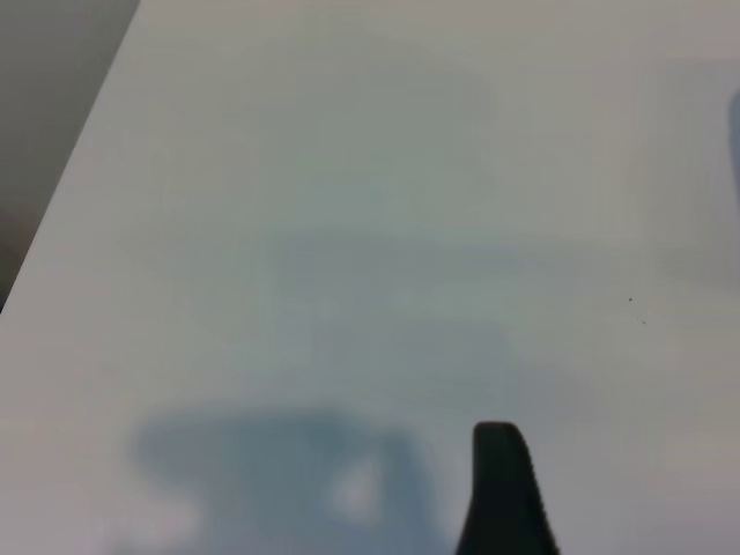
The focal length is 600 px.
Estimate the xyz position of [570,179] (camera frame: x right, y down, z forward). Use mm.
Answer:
(119, -51, 370)

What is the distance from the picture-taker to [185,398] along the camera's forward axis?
11.72 inches

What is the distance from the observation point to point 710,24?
1.464ft

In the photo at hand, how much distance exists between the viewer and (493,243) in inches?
13.60

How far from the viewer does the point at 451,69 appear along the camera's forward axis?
0.420 metres

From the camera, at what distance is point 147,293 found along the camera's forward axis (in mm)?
328

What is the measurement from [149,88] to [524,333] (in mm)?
296

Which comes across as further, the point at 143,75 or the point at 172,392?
the point at 143,75

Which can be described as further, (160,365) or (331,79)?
(331,79)

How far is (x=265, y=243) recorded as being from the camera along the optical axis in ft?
1.132

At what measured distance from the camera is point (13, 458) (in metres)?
0.283

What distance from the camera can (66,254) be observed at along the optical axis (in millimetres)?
341

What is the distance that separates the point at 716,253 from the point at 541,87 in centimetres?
15.6

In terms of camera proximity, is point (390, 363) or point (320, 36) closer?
point (390, 363)

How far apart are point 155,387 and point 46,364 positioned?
2.31 inches

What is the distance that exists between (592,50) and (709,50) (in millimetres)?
84

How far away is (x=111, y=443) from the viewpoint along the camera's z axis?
0.287 meters

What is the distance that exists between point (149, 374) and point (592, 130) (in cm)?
30.5

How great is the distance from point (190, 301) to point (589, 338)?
8.43 inches

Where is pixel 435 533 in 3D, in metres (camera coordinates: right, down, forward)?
(0.026, 0.120, 0.266)

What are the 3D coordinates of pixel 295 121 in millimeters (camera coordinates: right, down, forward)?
(-54, -92, 394)
